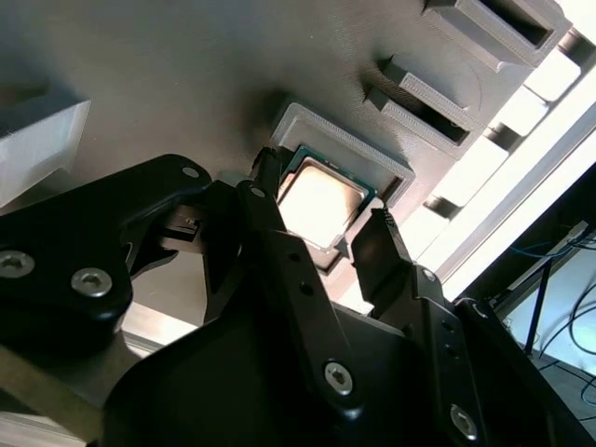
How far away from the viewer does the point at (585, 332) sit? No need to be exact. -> ~1224 mm
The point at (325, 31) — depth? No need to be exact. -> ~130 mm
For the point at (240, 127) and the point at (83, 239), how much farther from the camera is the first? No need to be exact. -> ~75 mm
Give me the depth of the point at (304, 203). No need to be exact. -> ~149 mm
